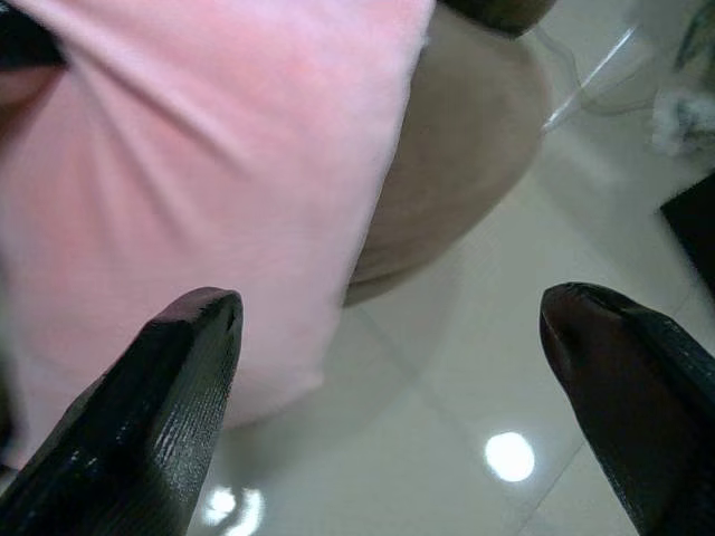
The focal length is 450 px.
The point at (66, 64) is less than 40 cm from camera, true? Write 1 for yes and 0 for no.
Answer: 1
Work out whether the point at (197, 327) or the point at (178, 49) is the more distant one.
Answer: Of the point at (197, 327) and the point at (178, 49), the more remote from the camera is the point at (178, 49).
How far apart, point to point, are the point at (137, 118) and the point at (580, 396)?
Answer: Straight-line distance, the point at (137, 118) to the point at (580, 396): 20.2 cm.
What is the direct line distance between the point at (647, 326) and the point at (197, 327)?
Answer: The point at (197, 327) lies at a distance from the point at (647, 326) of about 7.4 cm.
